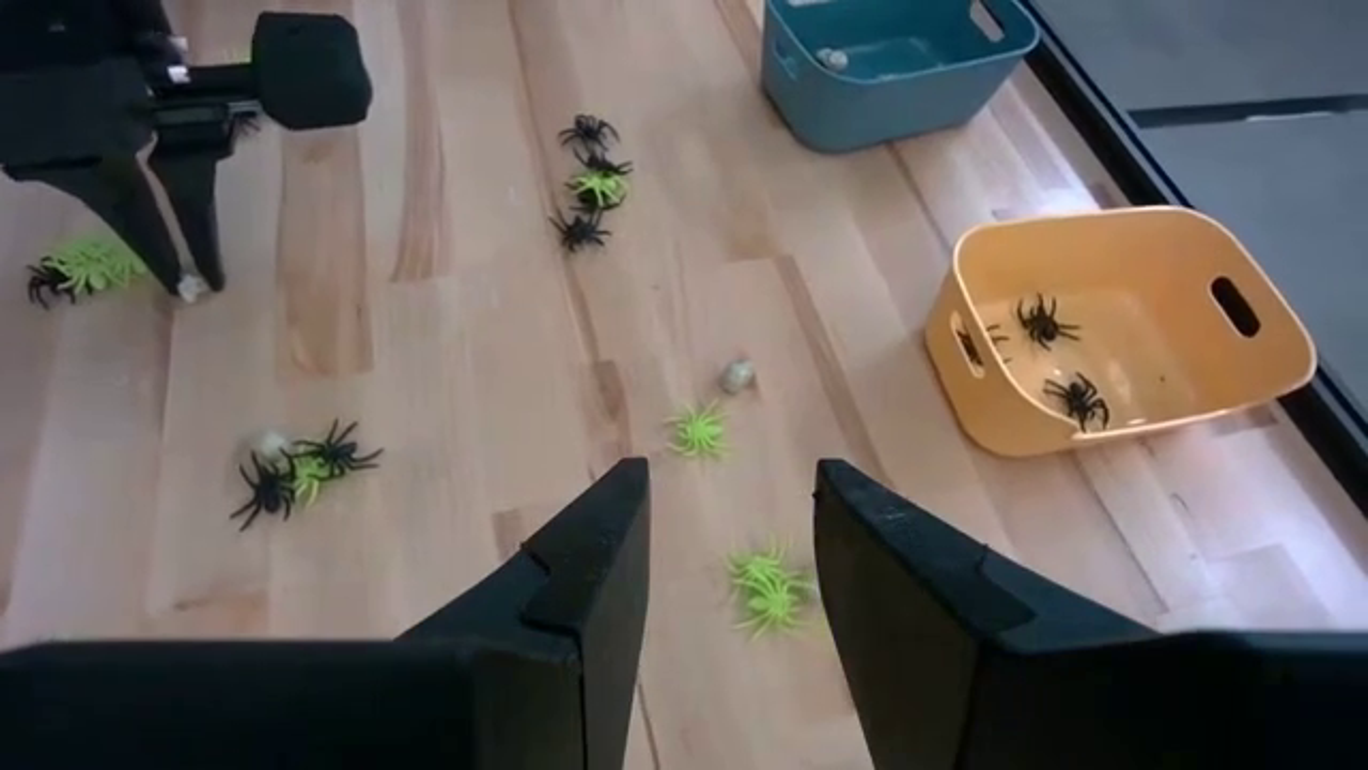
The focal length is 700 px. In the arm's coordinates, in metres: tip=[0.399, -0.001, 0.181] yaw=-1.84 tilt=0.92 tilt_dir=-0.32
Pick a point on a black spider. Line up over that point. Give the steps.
Black spider: at (1076, 396)
Where the gripper would land: (676, 682)
Offset right in the image ≈ 0.199 m
Offset up in the image ≈ 0.134 m
Image right, in the arm's axes = (cos(yaw), sin(yaw)) = (cos(-1.84), sin(-1.84)) = (-0.266, -0.964)
Image up, in the arm's axes = (-sin(yaw), cos(yaw)) = (0.964, -0.266)
Move = offset right × image right + offset up × image up = 0.199 × (-0.266, -0.964) + 0.134 × (0.964, -0.266) = (0.076, -0.227) m
New position = tip + move = (0.399, -0.001) + (0.076, -0.227) = (0.475, -0.228) m
Distance to move = √(0.076² + (-0.227)²) = 0.239 m
Lined up to begin with (within 0.02 m)? 0.239 ≥ 0.02, so no
